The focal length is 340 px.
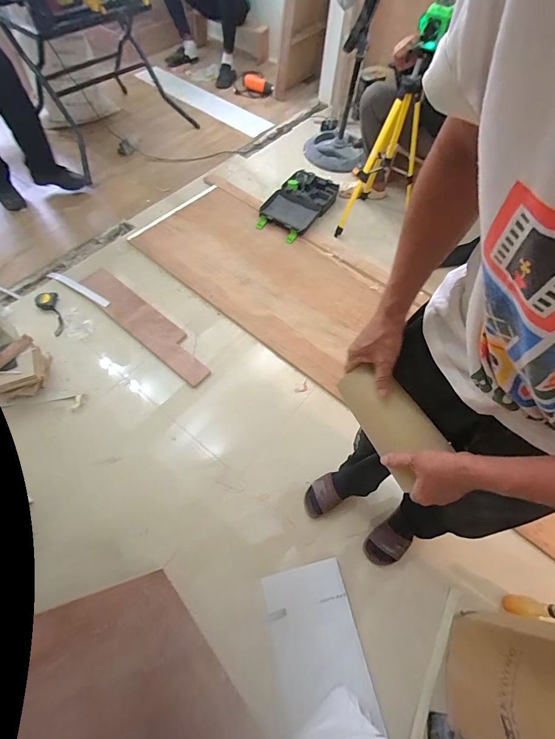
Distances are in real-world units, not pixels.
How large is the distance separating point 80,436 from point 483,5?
4.326ft

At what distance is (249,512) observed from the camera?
1.088 meters

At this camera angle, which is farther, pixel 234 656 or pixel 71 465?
pixel 71 465

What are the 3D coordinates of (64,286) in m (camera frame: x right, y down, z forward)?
(-0.901, -0.350, 1.422)

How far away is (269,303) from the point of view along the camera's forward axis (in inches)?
58.33

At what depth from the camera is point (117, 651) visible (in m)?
0.614

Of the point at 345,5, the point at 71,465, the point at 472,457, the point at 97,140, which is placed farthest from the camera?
the point at 97,140

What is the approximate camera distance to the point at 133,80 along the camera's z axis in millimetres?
2079

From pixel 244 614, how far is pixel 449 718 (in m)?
0.576

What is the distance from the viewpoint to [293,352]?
1.370 m

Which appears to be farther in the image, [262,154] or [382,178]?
[262,154]

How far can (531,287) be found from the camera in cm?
22.2

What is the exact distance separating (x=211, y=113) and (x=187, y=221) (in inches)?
44.91

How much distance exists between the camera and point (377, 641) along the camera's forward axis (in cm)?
96.1

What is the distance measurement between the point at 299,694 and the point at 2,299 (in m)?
1.737

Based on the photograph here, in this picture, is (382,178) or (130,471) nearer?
(130,471)

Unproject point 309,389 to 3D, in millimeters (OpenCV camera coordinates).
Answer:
(122, 78, 1293)

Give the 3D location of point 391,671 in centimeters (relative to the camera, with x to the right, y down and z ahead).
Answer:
(31.2, 82.5, 91.7)

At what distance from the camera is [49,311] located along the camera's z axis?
1364mm

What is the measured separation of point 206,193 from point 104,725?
1.950 m

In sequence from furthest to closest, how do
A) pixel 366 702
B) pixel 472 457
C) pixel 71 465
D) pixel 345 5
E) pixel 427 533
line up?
pixel 345 5, pixel 71 465, pixel 427 533, pixel 366 702, pixel 472 457

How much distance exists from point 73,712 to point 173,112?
104.19 inches

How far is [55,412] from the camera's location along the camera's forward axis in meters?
1.176
